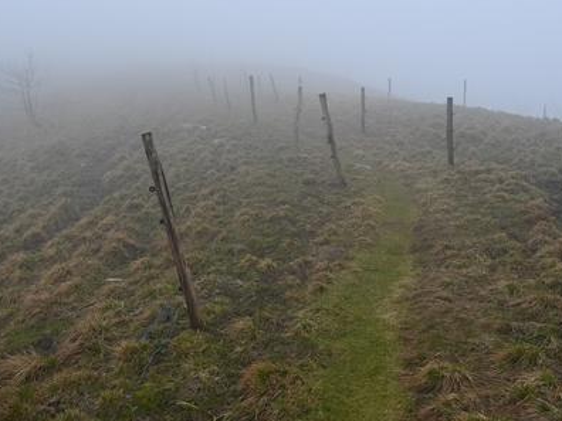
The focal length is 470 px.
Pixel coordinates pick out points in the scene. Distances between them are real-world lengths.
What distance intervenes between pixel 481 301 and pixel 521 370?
105 inches

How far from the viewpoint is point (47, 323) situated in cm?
1225

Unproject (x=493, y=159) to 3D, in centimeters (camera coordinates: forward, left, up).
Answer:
(2409, -1063, 257)

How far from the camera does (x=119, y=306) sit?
1226 cm

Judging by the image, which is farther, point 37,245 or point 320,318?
point 37,245

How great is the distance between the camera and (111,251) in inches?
637

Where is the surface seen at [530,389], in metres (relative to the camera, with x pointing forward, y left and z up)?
(7.36, -3.75, -2.70)

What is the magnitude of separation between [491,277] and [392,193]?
8599 millimetres

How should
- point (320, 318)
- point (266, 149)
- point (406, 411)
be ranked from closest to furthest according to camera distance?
point (406, 411)
point (320, 318)
point (266, 149)

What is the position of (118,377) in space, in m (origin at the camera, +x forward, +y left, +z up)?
(9.21, 3.16, -3.24)

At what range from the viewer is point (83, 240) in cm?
1807

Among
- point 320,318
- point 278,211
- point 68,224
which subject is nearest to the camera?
point 320,318

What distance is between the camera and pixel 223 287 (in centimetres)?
1269

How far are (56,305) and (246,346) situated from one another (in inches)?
254

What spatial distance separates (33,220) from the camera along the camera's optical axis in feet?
70.9

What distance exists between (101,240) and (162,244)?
259cm

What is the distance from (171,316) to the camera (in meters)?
11.3

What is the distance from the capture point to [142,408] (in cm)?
821

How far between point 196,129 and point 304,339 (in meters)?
30.1

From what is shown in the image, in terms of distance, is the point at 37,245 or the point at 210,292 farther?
the point at 37,245

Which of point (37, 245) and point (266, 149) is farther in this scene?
point (266, 149)

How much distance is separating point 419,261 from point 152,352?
7.42 meters

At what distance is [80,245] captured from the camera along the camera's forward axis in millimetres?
17512
